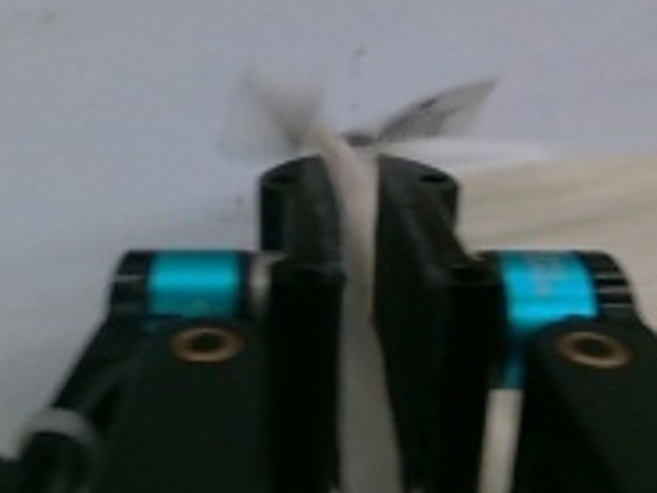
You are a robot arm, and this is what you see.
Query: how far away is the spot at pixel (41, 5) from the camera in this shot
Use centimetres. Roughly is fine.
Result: 17
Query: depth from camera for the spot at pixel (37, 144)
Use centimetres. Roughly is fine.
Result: 15
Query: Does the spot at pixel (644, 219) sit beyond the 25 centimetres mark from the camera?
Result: no
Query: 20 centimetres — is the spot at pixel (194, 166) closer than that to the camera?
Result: yes
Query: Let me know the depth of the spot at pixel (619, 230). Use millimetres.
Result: 162
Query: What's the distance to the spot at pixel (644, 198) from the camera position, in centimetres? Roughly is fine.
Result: 17
